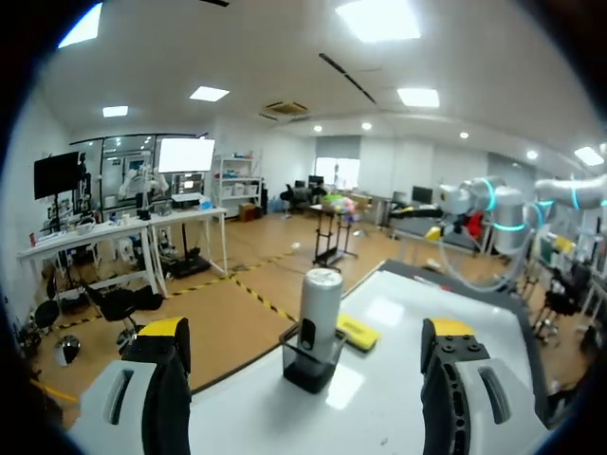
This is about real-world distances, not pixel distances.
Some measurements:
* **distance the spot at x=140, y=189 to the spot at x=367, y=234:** 4.24m.
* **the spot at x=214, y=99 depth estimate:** 2.83m.
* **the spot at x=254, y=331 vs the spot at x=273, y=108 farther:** The spot at x=273, y=108.
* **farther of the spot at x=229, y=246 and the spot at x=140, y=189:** The spot at x=229, y=246.
